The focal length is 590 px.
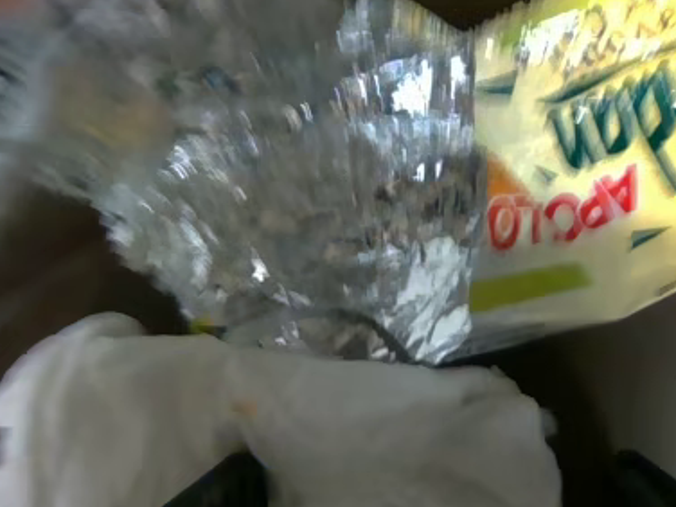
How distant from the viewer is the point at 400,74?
97 mm

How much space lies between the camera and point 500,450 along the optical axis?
8.5 centimetres

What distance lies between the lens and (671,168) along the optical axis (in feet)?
0.28

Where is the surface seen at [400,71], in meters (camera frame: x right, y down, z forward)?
(0.010, -0.030, 0.097)

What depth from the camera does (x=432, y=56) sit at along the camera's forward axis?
3.81 inches

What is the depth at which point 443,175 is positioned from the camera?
94 millimetres

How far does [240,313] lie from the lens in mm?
101

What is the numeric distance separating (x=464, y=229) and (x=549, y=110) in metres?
0.02

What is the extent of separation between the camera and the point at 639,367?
93 millimetres

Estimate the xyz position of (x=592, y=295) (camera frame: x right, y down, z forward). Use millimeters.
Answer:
(40, 7, 87)

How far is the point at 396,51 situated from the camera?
97 millimetres

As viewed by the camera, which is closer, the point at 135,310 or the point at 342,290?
the point at 342,290

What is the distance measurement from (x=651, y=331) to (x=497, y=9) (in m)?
0.07

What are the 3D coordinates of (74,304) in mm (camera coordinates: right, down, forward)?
(-51, 10, 123)

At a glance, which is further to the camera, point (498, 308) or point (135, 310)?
point (135, 310)

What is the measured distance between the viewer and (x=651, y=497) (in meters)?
0.07

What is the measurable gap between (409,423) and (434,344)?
0.01 meters

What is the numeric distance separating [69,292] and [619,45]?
11.1cm

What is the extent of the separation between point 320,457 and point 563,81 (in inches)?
2.81
